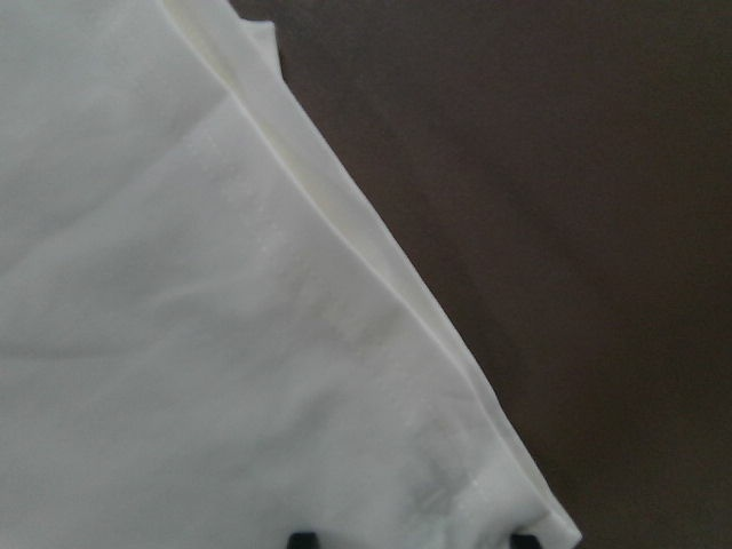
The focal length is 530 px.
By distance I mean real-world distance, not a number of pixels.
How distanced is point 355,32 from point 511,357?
104mm

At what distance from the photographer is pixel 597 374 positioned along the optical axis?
148 millimetres

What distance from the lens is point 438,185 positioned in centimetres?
15.1

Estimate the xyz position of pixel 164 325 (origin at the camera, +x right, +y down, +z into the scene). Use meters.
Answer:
(-0.058, 0.015, 0.151)

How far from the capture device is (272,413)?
5.81 inches

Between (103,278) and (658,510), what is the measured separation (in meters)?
0.169

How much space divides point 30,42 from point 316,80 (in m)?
0.086

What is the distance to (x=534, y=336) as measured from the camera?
0.487ft

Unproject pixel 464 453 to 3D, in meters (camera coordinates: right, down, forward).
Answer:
(0.026, 0.049, 0.144)

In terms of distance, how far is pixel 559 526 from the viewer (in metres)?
0.141

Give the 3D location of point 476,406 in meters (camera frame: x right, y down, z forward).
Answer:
(0.030, 0.037, 0.144)

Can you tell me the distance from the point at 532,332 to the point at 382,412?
4.8cm

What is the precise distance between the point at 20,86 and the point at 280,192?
85mm

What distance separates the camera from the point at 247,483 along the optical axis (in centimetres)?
14.7

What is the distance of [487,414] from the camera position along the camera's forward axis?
0.144 m

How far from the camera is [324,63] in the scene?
15.4 centimetres

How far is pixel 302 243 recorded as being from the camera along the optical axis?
5.90 inches
